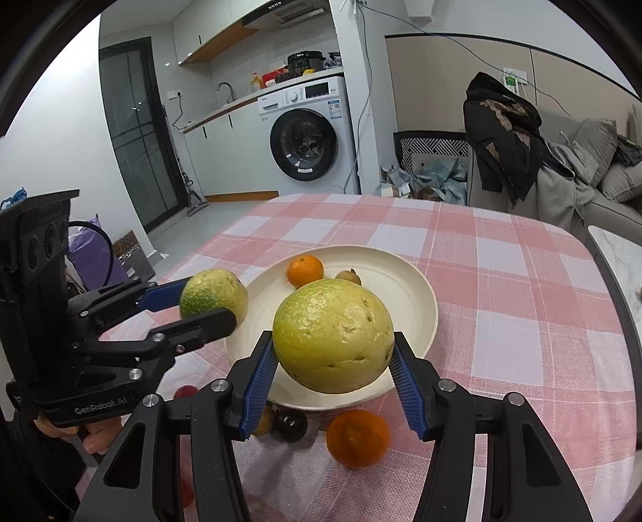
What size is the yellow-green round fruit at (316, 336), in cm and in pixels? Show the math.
Real size ≈ 5.0 cm
Edges: (273, 336), (393, 336)
Size in the image = 393 − 273 = 120 px
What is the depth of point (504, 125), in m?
0.618
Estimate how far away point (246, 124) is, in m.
1.541
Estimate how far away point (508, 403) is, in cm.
6.0
